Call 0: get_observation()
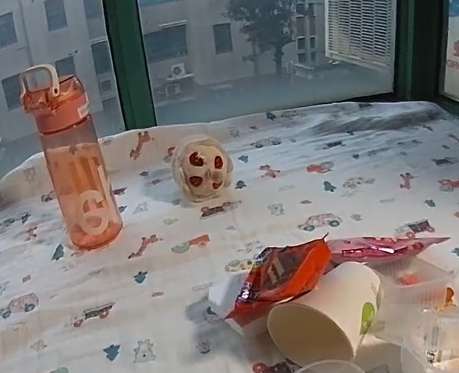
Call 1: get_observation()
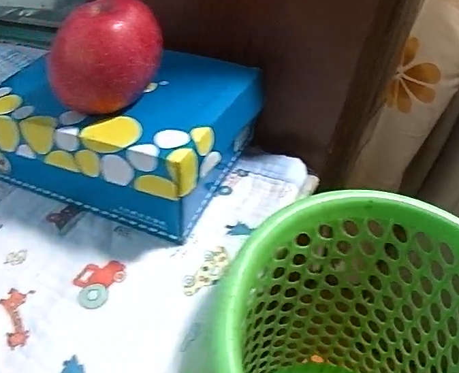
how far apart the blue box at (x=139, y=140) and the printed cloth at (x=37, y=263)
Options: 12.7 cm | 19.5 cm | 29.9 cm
12.7 cm
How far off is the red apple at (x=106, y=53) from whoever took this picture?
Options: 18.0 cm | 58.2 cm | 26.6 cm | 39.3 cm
26.6 cm
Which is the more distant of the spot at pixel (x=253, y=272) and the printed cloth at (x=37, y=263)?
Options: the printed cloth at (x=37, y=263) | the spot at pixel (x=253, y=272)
the printed cloth at (x=37, y=263)
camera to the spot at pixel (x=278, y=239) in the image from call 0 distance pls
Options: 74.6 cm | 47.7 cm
47.7 cm
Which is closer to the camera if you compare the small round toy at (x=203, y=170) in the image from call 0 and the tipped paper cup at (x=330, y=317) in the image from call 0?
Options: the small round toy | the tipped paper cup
the tipped paper cup
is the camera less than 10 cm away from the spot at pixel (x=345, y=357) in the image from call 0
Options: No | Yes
No
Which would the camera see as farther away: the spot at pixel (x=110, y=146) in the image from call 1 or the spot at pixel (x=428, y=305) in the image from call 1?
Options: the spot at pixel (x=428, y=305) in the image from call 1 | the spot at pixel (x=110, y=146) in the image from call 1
the spot at pixel (x=428, y=305) in the image from call 1
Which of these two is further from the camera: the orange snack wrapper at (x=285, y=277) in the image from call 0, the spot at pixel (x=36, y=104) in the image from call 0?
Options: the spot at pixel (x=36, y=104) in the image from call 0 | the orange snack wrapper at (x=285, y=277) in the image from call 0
the spot at pixel (x=36, y=104) in the image from call 0
